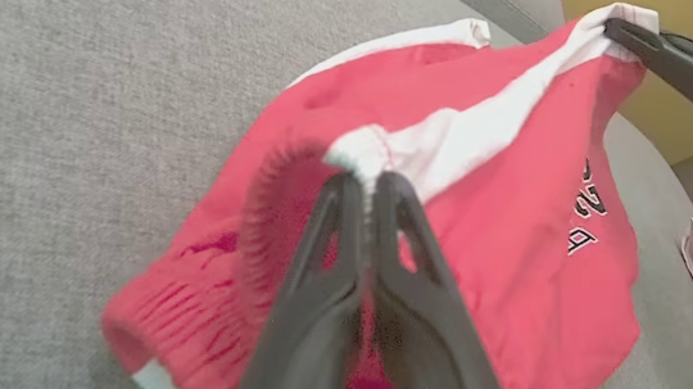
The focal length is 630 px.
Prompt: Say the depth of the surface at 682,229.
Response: 543 millimeters.

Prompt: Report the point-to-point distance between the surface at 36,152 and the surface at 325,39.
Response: 139 millimeters.

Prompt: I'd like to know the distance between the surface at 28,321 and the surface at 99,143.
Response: 49 millimeters.

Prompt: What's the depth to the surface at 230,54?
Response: 213 millimeters.

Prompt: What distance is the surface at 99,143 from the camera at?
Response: 164 millimeters.

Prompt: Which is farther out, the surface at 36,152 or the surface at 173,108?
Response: The surface at 173,108.

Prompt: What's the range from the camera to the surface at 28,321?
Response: 136 millimeters.

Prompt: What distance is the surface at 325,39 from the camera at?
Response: 261 millimeters.

